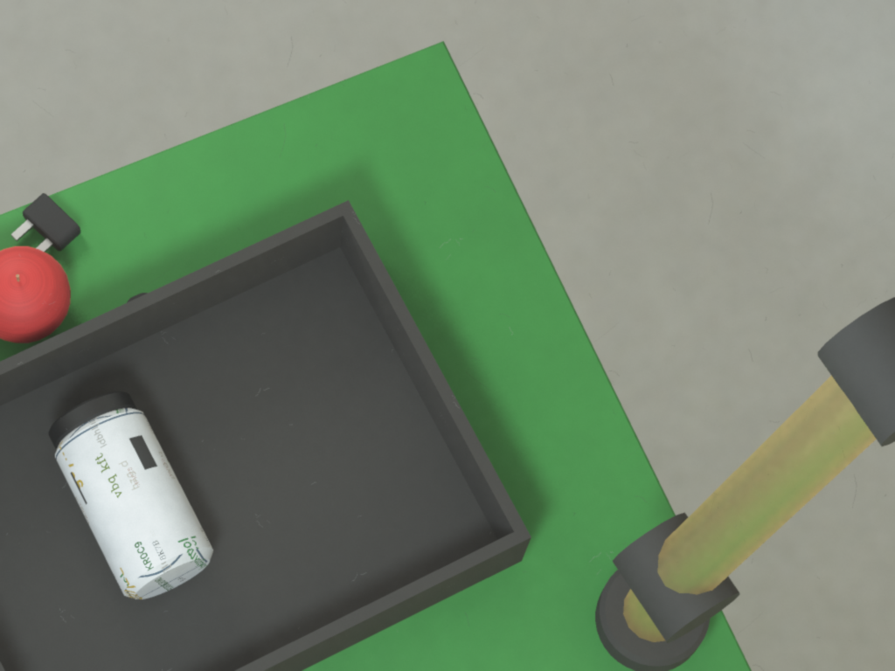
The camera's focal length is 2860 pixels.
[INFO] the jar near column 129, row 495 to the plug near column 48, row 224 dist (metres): 0.25
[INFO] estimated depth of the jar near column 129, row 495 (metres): 2.12
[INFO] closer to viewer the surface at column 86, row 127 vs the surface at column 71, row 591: surface at column 71, row 591
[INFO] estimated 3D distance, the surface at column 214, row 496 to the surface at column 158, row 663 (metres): 0.14
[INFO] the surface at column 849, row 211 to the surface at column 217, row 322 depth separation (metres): 1.09
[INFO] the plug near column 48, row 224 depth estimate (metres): 2.25
